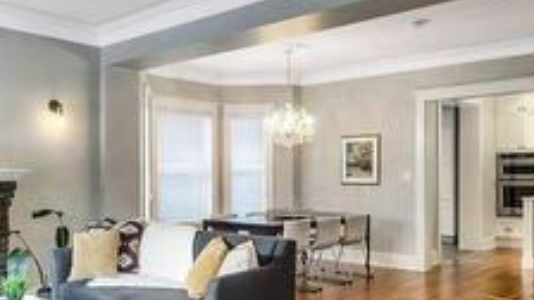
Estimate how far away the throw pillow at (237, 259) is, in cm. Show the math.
Endpoints: (216, 274), (258, 264)
Real size ≈ 27.1 cm
Apparent size = √((258 − 216)² + (274 − 264)²) = 43 px
Focal length ≈ 560 px
Depth = focal length × real size ÷ apparent size = 560 × 27.1 ÷ 43 = 352.9 cm
